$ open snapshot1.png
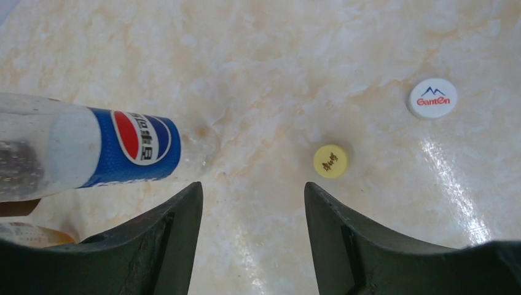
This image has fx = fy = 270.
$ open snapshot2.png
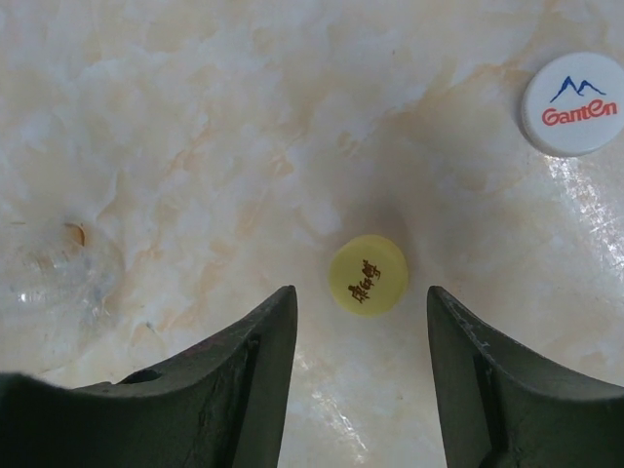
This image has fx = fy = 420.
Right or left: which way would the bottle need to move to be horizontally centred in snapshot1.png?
Right.
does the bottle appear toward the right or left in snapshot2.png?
Left.
